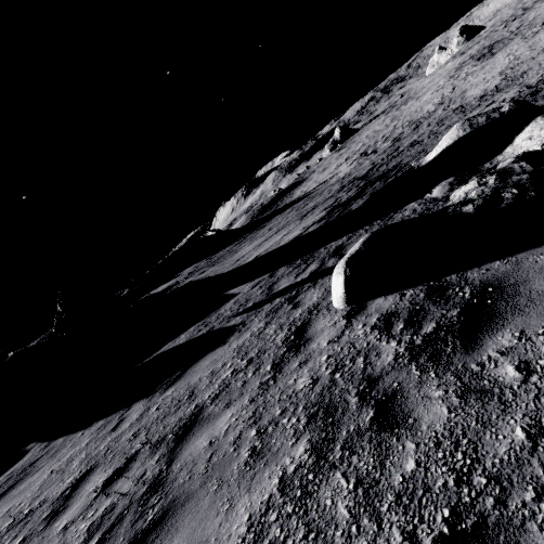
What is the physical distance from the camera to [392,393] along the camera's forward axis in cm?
313

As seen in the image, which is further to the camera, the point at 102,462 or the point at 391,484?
the point at 102,462

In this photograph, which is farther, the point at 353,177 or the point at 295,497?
the point at 353,177

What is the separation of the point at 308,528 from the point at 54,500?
502cm

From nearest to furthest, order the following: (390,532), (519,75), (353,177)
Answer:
1. (390,532)
2. (519,75)
3. (353,177)

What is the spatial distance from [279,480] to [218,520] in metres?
0.62

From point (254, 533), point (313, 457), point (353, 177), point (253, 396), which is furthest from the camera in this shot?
point (353, 177)

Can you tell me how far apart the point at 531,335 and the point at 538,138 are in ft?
20.6

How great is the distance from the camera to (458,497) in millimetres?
2021

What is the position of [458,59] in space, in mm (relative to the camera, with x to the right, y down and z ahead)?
(40198, -45646, 71488)

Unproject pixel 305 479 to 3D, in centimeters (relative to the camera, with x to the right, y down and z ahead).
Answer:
(28, 170, 286)

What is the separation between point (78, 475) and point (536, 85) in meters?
21.8

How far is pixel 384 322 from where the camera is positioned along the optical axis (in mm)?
4352

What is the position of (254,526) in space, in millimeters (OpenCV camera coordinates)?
(-130, 1991, 2759)

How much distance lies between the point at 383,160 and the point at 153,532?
1088 inches

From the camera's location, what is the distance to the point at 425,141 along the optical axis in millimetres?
21645

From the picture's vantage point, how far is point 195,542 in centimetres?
300

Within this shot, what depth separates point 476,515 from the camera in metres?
1.89

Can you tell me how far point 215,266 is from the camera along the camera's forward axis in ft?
86.2

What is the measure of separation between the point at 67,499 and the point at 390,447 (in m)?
5.13

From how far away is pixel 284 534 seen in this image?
8.27 ft

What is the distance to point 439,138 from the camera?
19.1 m

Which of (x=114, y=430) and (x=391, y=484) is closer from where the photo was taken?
(x=391, y=484)
